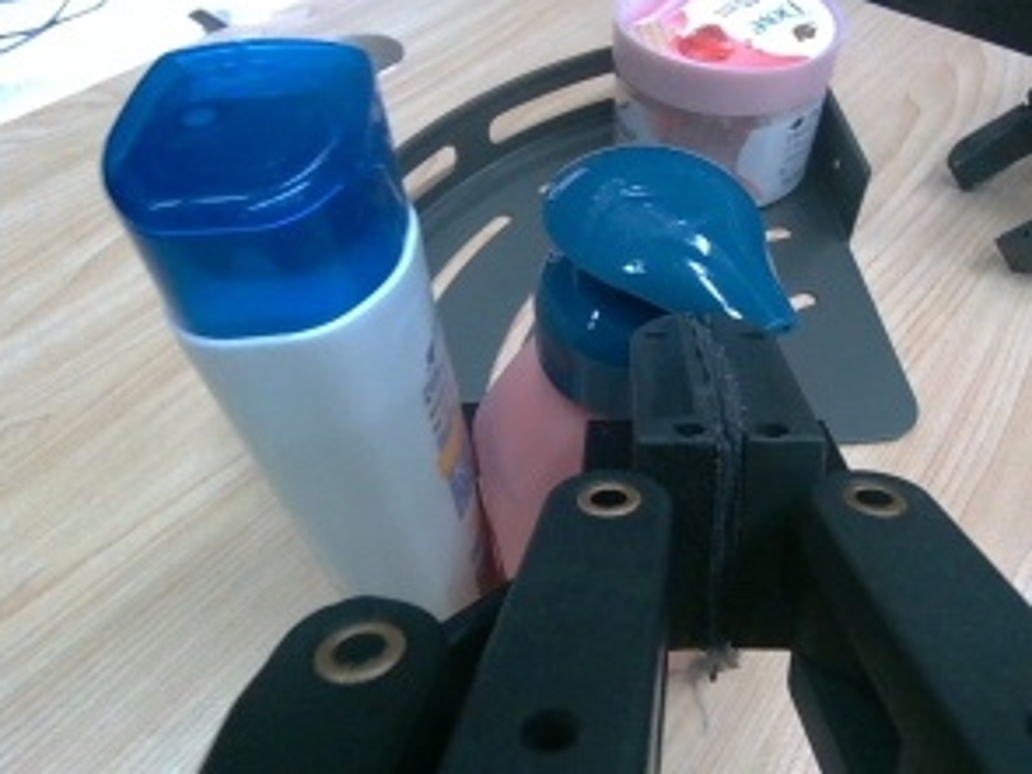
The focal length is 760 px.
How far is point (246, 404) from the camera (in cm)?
10.9
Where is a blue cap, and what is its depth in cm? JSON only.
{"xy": [246, 166], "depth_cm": 9.1}
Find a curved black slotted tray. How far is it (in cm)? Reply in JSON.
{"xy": [841, 351], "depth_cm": 29.2}
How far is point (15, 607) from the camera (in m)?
0.219
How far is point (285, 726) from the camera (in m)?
0.049
